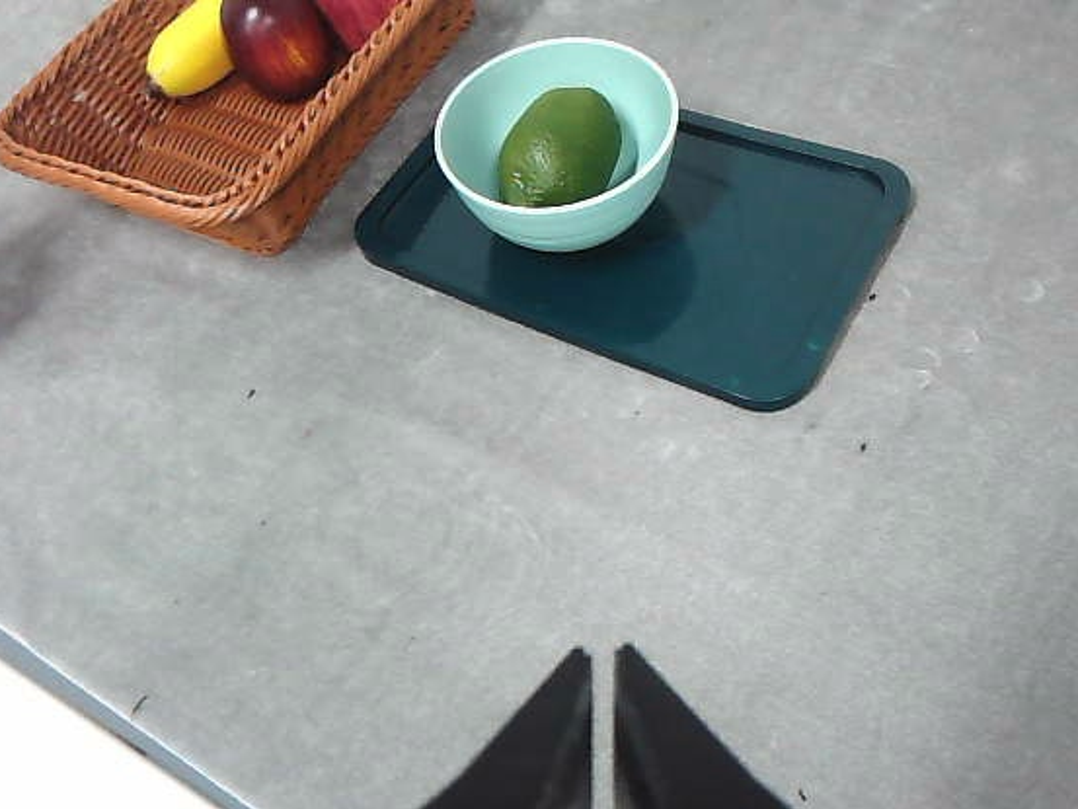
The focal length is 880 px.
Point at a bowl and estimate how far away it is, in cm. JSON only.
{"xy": [634, 88], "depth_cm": 45.4}
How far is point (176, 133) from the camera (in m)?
0.550
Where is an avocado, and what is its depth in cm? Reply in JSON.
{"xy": [558, 143], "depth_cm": 43.6}
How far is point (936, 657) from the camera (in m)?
0.344
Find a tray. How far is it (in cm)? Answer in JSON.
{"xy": [778, 254], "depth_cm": 45.0}
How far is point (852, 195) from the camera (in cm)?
46.4
